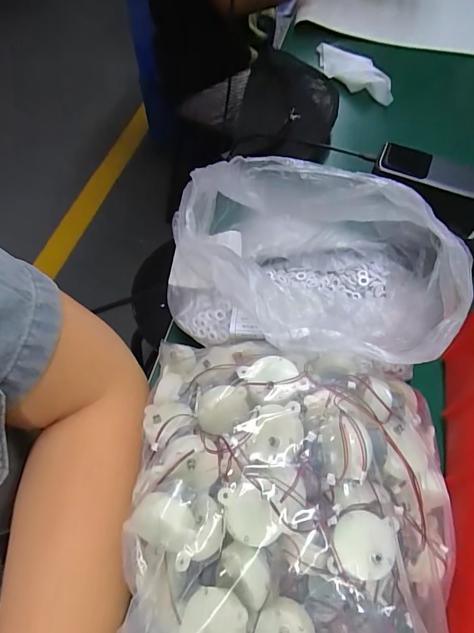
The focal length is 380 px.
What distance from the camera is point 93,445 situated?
258 mm

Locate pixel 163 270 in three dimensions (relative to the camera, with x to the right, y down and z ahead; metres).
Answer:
(-0.134, -0.085, 0.700)

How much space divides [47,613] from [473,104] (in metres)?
0.866

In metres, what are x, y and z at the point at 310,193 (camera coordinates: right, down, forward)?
(0.042, -0.071, 0.217)

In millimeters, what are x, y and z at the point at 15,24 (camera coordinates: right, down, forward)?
(-630, -831, 1097)

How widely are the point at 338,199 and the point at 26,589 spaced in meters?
0.295

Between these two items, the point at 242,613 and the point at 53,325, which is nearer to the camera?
the point at 242,613

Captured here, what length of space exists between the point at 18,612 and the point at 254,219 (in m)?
0.312

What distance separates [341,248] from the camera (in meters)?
0.352

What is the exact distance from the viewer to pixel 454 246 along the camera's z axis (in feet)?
0.642

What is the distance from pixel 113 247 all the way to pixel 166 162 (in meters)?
0.376

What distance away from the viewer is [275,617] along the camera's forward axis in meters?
0.198

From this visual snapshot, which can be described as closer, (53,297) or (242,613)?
(242,613)

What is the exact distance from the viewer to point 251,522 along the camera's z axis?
0.641ft

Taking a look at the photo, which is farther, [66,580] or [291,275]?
[291,275]

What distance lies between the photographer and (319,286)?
13.08 inches

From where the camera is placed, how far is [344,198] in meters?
0.221

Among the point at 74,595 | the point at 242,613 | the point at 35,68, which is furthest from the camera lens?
the point at 35,68

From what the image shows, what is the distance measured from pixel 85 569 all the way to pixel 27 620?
36mm

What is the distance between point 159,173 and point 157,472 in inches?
50.42

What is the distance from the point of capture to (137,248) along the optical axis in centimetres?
143.1

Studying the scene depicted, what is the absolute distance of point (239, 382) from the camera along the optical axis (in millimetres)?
239

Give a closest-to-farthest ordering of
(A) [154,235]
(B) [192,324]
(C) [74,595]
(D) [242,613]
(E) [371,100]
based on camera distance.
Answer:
(D) [242,613]
(C) [74,595]
(B) [192,324]
(E) [371,100]
(A) [154,235]
